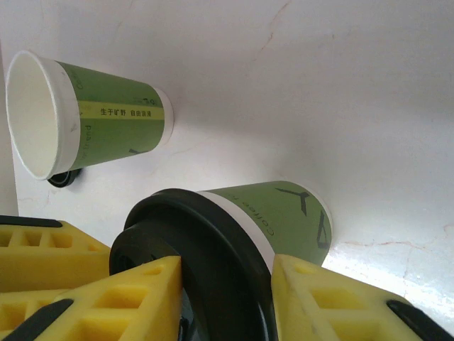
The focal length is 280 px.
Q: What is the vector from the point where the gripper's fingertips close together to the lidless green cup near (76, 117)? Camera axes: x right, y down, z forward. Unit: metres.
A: [-0.098, -0.068, 0.085]
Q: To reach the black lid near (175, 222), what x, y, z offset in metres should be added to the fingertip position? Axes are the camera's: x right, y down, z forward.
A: [-0.020, -0.015, 0.009]
